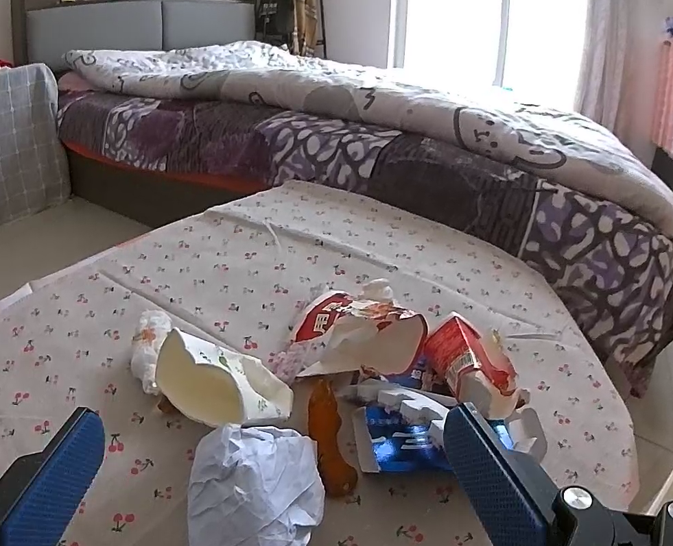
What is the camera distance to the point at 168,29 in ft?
5.37

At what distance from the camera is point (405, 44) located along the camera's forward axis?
2.49 metres

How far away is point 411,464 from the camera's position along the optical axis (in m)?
0.20

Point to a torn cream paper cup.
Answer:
[208, 385]

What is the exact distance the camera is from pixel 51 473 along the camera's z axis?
62 millimetres

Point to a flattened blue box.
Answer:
(410, 441)

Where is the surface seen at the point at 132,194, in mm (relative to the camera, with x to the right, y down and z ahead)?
(-555, -226, 1059)

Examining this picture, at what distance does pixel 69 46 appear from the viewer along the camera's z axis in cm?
123.4

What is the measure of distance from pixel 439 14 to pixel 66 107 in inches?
89.58

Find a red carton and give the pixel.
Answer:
[472,365]

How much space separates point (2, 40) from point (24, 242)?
0.98 metres

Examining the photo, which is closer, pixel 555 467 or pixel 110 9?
pixel 555 467

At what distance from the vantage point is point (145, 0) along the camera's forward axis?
4.808ft

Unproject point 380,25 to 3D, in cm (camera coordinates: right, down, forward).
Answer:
(34.2, -163.8, 245.4)

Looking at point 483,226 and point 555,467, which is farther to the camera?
point 483,226

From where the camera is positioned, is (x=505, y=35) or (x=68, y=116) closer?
(x=68, y=116)

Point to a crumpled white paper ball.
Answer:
(254, 515)

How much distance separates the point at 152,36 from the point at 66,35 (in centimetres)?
44.1

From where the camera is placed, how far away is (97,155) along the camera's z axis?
1049mm

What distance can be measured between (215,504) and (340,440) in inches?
3.84

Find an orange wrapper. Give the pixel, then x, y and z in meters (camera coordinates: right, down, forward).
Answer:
[331, 447], at (-0.001, 0.093, 0.213)

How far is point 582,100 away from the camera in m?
1.98
